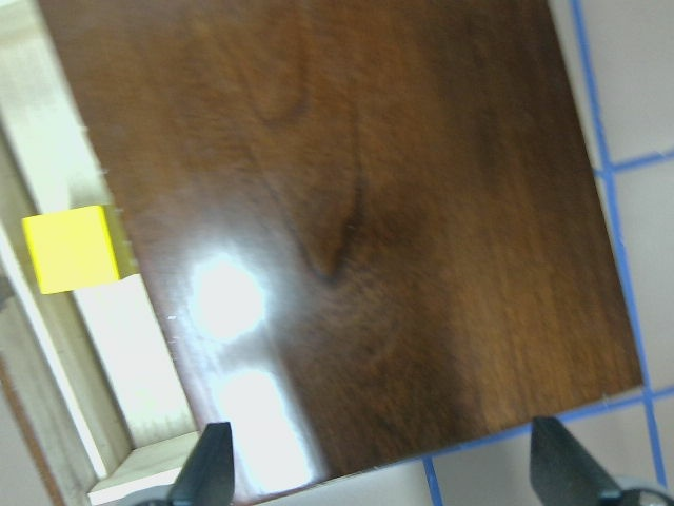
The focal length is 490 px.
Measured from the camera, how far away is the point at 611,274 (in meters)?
0.275

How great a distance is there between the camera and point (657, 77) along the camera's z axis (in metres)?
0.475

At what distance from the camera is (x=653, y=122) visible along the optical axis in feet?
1.568

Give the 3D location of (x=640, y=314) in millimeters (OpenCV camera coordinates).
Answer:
(303, 63, 492)

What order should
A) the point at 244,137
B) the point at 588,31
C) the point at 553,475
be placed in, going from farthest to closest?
the point at 588,31, the point at 244,137, the point at 553,475

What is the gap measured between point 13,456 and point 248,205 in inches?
16.94

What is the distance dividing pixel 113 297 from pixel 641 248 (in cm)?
49.8

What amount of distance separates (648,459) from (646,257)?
8.26 inches

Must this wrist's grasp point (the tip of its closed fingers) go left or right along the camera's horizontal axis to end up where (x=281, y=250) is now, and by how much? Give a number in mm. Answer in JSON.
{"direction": "left", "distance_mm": 46}

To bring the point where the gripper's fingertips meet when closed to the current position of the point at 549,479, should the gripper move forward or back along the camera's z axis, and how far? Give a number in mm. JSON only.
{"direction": "back", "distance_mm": 28}

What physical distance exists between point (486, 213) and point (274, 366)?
0.149m

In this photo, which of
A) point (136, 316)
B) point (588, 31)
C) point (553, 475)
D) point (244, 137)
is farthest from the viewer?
point (588, 31)

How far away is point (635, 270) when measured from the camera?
1.603 ft

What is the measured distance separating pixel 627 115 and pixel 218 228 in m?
0.423

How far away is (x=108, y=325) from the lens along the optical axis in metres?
0.405

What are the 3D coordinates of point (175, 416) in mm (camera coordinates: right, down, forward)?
(-144, 143, 421)

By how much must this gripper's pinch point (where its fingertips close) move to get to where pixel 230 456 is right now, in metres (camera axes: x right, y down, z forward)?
(-0.044, 0.001, -0.018)

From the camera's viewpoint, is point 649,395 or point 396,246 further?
point 649,395

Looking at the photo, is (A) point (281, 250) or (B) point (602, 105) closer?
(A) point (281, 250)

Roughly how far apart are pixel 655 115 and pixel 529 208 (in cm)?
30.9

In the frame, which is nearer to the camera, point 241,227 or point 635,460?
point 241,227

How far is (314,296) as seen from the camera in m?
0.278

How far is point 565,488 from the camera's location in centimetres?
12.3

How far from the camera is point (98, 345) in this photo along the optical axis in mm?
407

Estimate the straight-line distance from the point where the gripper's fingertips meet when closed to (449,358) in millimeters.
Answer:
127

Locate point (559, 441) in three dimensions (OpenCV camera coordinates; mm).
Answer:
(58, 50, 129)

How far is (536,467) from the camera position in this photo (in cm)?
14.2
